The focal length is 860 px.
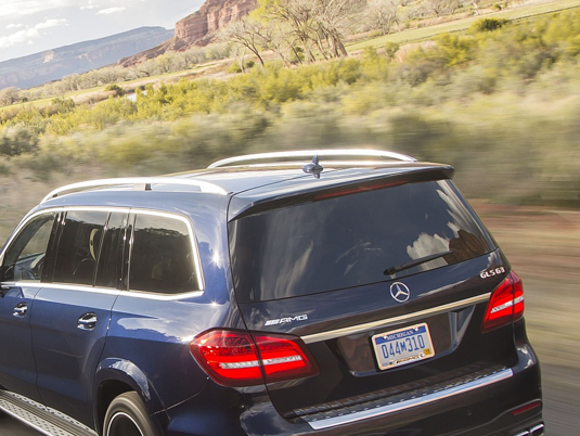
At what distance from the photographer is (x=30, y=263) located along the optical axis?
5289mm

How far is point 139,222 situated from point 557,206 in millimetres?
8039

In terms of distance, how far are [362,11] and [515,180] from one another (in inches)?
2334

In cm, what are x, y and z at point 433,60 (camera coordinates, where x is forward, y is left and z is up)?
(2506, -402, 444)

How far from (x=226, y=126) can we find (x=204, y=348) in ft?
43.6

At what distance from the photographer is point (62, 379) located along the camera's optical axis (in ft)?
14.8

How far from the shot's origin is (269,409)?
3338mm

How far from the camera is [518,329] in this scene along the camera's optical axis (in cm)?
399

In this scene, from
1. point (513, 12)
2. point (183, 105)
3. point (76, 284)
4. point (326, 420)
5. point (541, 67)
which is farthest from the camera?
point (513, 12)

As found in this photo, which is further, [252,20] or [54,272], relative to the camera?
[252,20]

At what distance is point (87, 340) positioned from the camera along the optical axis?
4.19 meters

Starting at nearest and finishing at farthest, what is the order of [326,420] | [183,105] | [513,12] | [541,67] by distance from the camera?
[326,420]
[541,67]
[183,105]
[513,12]

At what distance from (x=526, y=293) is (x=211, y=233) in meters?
5.31

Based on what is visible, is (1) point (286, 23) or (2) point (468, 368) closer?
(2) point (468, 368)

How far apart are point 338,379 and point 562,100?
380 inches

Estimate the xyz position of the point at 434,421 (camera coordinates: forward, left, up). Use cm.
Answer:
(354, -59, -84)

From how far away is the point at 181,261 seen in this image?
12.3ft

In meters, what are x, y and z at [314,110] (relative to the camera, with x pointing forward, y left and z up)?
(16.10, -0.45, 1.98)

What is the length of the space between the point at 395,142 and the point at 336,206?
1012cm

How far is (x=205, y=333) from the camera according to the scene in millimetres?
3431

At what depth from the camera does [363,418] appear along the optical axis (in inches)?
134

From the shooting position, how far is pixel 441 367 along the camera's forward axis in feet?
11.9
